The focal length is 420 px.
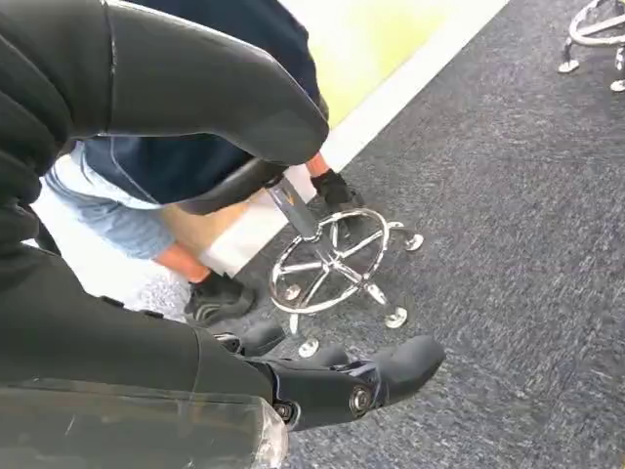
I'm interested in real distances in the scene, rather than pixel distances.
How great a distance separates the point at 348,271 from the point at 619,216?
55.0cm

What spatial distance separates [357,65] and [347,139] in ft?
0.871

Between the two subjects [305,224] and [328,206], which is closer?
[305,224]

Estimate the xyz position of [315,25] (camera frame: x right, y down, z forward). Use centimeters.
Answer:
(1.2, -68.4, 138.6)

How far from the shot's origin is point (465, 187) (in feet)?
3.489

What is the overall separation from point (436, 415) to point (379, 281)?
1.176ft

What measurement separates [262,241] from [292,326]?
0.462 m

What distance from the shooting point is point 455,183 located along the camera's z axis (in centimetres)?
109.5

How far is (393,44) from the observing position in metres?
1.590

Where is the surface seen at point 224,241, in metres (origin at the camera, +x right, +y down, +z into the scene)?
(-0.286, 0.024, 1.387)

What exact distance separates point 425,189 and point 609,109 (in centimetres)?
47.0

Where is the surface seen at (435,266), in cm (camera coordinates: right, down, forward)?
(27.3, 7.1, 93.1)

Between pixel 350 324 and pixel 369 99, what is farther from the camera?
pixel 369 99

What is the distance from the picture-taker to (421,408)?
0.716m

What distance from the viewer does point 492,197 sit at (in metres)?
0.983

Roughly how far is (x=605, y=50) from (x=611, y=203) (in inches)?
24.70

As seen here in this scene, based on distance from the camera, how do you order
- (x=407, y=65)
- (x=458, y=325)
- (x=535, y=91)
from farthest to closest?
(x=407, y=65), (x=535, y=91), (x=458, y=325)

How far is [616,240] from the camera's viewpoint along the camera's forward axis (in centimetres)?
73.3

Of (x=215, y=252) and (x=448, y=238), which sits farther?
(x=215, y=252)

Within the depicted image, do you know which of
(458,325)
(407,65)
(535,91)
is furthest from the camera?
(407,65)

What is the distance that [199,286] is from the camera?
1201 mm

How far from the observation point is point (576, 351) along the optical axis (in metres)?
0.640

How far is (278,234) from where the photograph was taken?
142.5 cm
